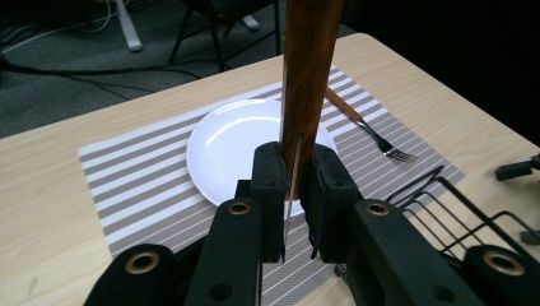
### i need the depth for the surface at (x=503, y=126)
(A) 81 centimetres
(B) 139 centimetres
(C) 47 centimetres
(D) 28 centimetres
C

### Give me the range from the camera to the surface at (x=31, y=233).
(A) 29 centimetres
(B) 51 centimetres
A

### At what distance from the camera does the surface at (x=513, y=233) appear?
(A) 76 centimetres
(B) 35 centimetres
B

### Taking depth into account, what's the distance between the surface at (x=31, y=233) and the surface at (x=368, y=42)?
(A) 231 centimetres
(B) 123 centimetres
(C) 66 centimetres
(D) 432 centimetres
C

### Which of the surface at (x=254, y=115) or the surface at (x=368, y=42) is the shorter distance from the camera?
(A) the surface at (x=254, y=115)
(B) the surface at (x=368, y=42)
A

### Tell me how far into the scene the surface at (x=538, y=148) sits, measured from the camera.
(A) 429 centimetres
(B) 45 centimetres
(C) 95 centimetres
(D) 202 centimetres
B

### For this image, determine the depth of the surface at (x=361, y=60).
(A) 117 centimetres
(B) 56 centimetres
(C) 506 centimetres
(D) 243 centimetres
B

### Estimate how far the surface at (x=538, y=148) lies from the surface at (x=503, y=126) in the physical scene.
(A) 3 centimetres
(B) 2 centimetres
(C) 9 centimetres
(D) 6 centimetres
D

